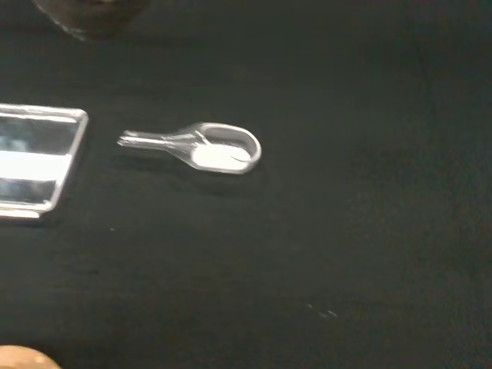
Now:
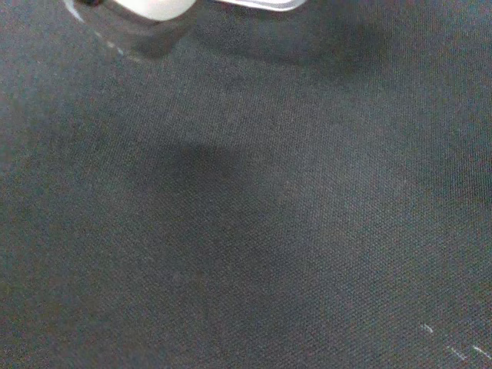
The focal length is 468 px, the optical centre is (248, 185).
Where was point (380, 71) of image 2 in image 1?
[291, 195]
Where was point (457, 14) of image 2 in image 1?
[326, 165]
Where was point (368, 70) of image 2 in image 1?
[286, 195]
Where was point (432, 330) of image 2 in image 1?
[317, 306]
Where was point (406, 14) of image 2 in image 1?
[302, 167]
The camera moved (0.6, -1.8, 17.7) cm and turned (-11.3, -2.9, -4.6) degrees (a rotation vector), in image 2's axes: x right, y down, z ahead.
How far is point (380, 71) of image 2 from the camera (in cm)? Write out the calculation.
In image 1: (291, 195)
Lens distortion: small
With the camera's turn undone = (291, 195) rotated by (11.3, 2.9, 4.6) degrees = (319, 106)
Disparity in x = 319 - 380 = -61 px
Pixels from centre = 319 - 248 = 71 px
Depth = (focal length · move right - pixels from centre · move ahead) / disparity = (468 · 0.6 - 71 · 17.7) / (-61) = (280.8 - 1256.7) / (-61) = -975.9 / (-61) = 16.0 cm
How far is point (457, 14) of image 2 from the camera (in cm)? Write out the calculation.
In image 1: (326, 165)
Lens distortion: small
With the camera's turn undone = (326, 165) rotated by (11.3, 2.9, 4.6) degrees = (358, 78)
Disparity in x = 358 - 457 = -99 px
Pixels from centre = 358 - 248 = 110 px
Depth = (focal length · move right - pixels from centre · move ahead) / disparity = (468 · 0.6 - 110 · 17.7) / (-99) = (280.8 - 1947) / (-99) = -1666.2 / (-99) = 16.8 cm
